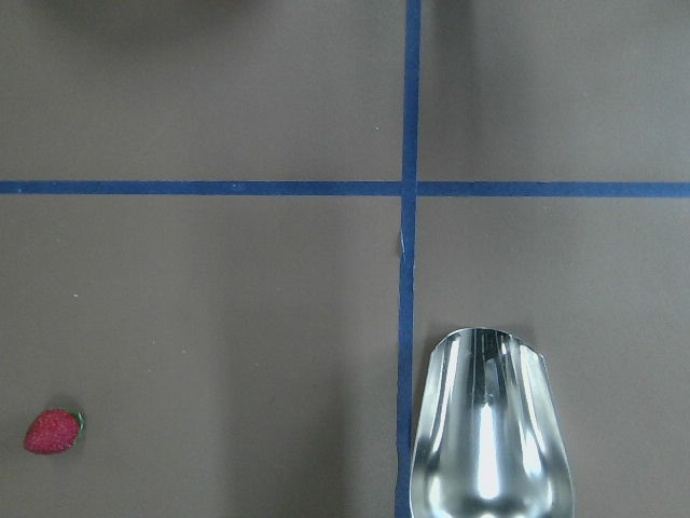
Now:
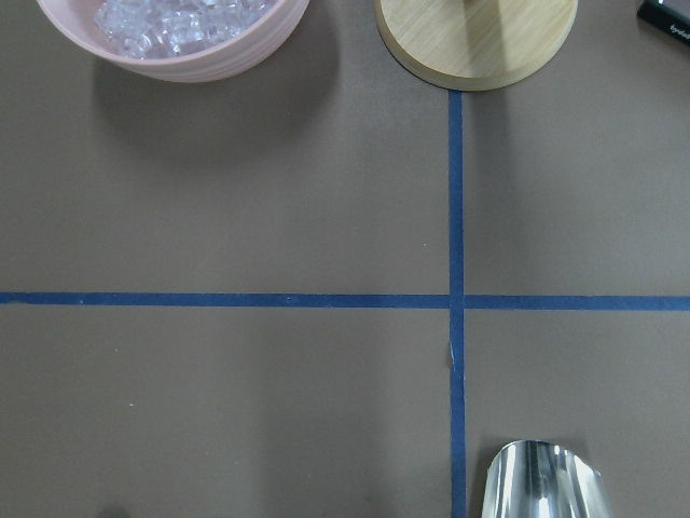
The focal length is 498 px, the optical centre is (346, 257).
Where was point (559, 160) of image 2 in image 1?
[523, 36]
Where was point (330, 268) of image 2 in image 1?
[278, 153]
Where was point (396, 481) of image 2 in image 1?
[343, 369]
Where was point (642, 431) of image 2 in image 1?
[591, 319]
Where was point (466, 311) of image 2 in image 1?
[418, 198]
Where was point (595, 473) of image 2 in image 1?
[540, 360]
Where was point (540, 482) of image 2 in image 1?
[484, 369]
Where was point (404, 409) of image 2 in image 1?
[353, 298]
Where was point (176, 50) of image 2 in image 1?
out of view
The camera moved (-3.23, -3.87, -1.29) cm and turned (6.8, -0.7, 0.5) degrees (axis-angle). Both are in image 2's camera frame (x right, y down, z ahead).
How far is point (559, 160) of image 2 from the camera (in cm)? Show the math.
Match in image 1: (523, 36)
Lens distortion: small
Without the rotation = (523, 36) rotated by (-6.8, 0.7, -0.5) degrees = (520, 101)
Disparity in y = 101 - 160 = -59 px
Pixels from centre = 101 - 257 = -156 px
Depth = (focal length · move down - pixels from centre · move ahead) / disparity = (498 · (-3.87) - (-156) · (-1.29)) / (-59) = (-1927.26 - 201.24) / (-59) = -2128.5 / (-59) = 36.1 cm
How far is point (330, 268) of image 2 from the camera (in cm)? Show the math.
Match in image 1: (278, 153)
Lens distortion: small
Without the rotation = (278, 153) rotated by (-6.8, 0.7, -0.5) degrees = (285, 214)
Disparity in y = 214 - 268 = -54 px
Pixels from centre = 214 - 257 = -43 px
Depth = (focal length · move down - pixels from centre · move ahead) / disparity = (498 · (-3.87) - (-43) · (-1.29)) / (-54) = (-1927.26 - 55.47) / (-54) = -1982.73 / (-54) = 36.7 cm
